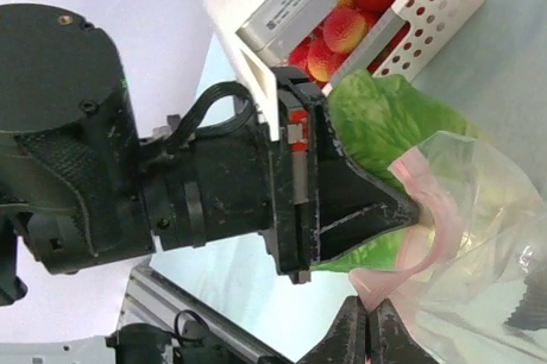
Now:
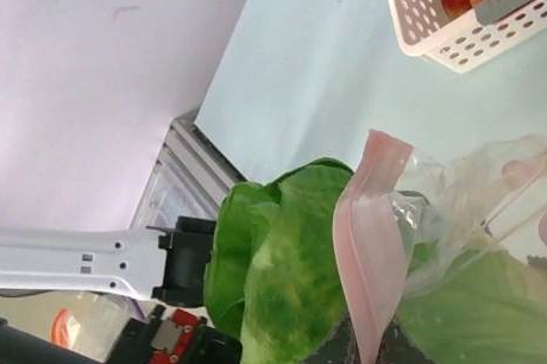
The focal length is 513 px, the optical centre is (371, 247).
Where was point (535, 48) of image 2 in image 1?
hidden
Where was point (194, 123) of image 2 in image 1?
[150, 266]
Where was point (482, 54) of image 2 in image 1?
hidden
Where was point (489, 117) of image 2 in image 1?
hidden
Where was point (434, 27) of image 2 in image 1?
hidden
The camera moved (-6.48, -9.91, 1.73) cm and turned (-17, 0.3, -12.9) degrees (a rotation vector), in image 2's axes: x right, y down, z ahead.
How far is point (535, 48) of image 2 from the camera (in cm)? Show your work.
Match in image 1: hidden, so can't triangulate
Depth ≈ 41.7 cm
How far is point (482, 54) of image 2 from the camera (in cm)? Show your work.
Match in image 1: hidden, so can't triangulate
Depth ≈ 42.7 cm
